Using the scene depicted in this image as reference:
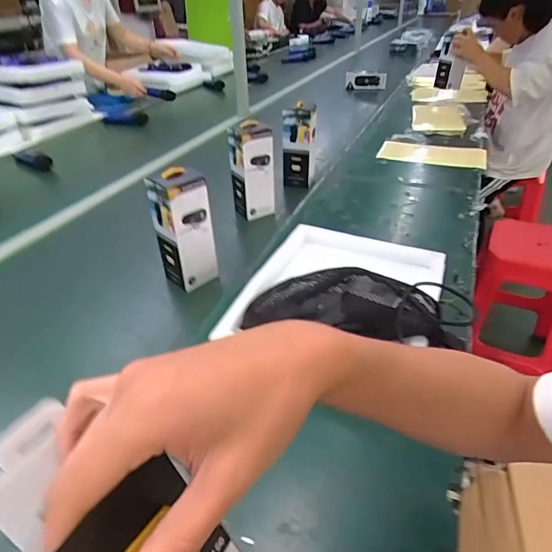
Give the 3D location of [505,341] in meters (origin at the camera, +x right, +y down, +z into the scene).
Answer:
(0.934, 0.267, 1.723)

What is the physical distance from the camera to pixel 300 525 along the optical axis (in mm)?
432

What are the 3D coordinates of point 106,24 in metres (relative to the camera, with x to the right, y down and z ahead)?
(-0.973, -1.448, 2.433)

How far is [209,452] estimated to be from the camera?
0.184 m

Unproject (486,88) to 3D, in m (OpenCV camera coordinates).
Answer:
(1.095, -0.971, 2.197)

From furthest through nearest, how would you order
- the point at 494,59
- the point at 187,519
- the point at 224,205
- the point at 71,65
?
the point at 494,59 → the point at 71,65 → the point at 224,205 → the point at 187,519

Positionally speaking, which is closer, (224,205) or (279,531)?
(279,531)

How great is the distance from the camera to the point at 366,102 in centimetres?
202.6

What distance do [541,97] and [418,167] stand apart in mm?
801

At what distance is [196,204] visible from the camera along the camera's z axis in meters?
0.713

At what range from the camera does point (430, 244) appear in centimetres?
89.5

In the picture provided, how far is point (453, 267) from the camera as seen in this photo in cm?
79.7

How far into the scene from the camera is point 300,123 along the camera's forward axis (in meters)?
1.082

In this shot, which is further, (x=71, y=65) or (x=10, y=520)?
(x=71, y=65)

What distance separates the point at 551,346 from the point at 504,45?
1.557 metres

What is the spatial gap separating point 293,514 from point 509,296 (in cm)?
148.9

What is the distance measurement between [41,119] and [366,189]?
1.324 metres

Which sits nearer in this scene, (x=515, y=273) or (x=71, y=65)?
(x=515, y=273)

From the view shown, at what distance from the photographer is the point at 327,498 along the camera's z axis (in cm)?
45.4

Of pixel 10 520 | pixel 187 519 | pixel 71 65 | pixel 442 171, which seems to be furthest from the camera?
pixel 71 65

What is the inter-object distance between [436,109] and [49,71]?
5.399 feet

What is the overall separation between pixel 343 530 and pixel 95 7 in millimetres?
2828

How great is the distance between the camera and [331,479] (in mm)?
467
